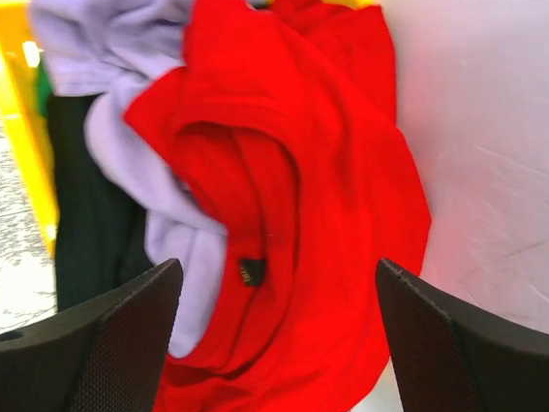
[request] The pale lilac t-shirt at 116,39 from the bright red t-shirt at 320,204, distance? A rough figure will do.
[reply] about 15 cm
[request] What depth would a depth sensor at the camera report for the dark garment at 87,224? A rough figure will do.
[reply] about 23 cm
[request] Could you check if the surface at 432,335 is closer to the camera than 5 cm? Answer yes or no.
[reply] no
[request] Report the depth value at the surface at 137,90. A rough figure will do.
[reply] about 22 cm
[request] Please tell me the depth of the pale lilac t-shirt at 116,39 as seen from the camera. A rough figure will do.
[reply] about 22 cm
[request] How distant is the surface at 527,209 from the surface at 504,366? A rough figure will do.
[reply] about 18 cm
